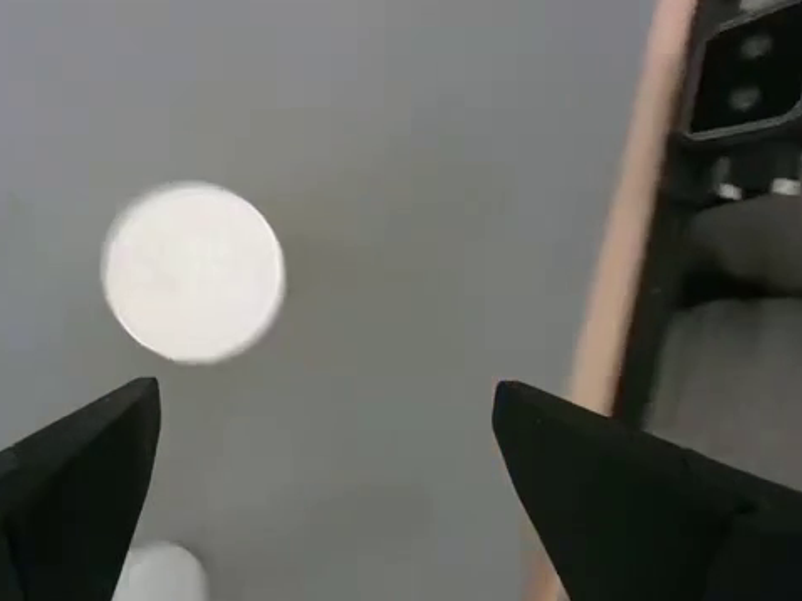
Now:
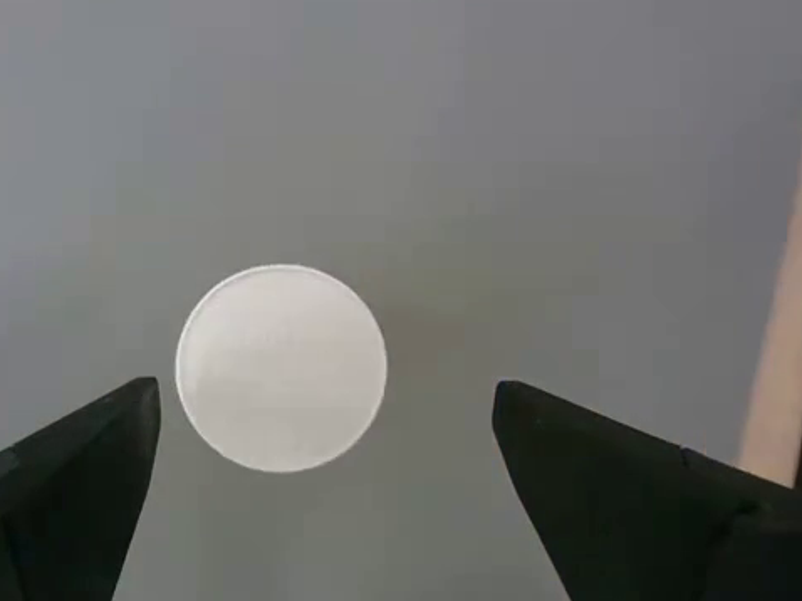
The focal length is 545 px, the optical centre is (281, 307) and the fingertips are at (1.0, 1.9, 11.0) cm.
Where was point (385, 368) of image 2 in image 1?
[280, 272]
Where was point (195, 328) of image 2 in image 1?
[118, 239]
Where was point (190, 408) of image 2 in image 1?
[117, 309]
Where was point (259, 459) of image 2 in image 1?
[177, 348]
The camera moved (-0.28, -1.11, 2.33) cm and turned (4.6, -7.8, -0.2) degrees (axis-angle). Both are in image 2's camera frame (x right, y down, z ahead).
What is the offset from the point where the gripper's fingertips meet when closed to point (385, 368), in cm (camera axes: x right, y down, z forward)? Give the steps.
In image 1: (280, 272)
Lens distortion: small
Corrected for the turn = (280, 272) rotated by (-4.6, 7.8, 0.2) degrees = (355, 316)
Parallax in y = 316 - 368 = -52 px
Pixels from centre = 316 - 307 = 9 px
Depth = (focal length × move down - pixels from centre × move ahead) / parallax = (545 × (-1.11) - 9 × 2.33) / (-52) = (-604.95 - 20.97) / (-52) = -625.92 / (-52) = 12.0 cm
Right of the camera = (x - centre x) × depth / focal length = (385 - 281) × 12.0 / 545 = 2.3 cm
Down from the camera = (y - centre y) × depth / focal length = (368 - 307) × 12.0 / 545 = 1.3 cm
From the fingertips = (right, down, depth) - fingertips = (2.3, 1.3, 12.0) - (1.0, 1.9, 11.0) = (1.3, -0.6, 1.0) cm
Is that point where the fingertips would close? maybe
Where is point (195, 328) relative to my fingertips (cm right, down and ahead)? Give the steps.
In image 1: (118, 239)
Lens distortion: small
Corrected for the turn = (118, 239) rotated by (-4.6, 7.8, 0.2) degrees = (197, 284)
Parallax in y = 284 - 328 = -44 px
Pixels from centre = 284 - 307 = -23 px
Depth = (focal length × move down - pixels from centre × move ahead) / parallax = (545 × (-1.11) - (-23) × 2.33) / (-44) = (-604.95 - (-53.59)) / (-44) = -551.36 / (-44) = 12.5 cm
Right of the camera = (x - centre x) × depth / focal length = (195 - 281) × 12.5 / 545 = -2.0 cm
Down from the camera = (y - centre y) × depth / focal length = (328 - 307) × 12.5 / 545 = 0.5 cm
From the fingertips = (right, down, depth) - fingertips = (-2.0, 0.5, 12.5) - (1.0, 1.9, 11.0) = (-3.0, -1.4, 1.5) cm
Is that point where the fingertips would close? no
